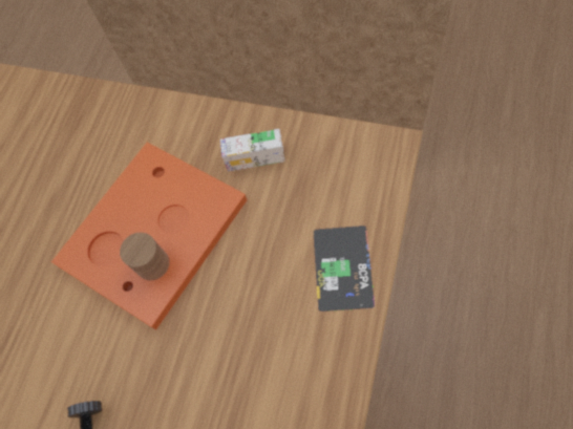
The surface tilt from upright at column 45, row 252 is 90°.
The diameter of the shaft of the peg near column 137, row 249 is 1.4 in.
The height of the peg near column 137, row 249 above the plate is 1.6 in.
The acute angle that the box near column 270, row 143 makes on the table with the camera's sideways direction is 8°.
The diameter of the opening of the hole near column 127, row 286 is 0.4 in.
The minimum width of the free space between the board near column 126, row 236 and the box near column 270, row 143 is 0.7 in.
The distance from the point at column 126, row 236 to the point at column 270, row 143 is 6.9 in.
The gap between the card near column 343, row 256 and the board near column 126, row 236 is 3.1 in.
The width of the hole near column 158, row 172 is 0.5 in.
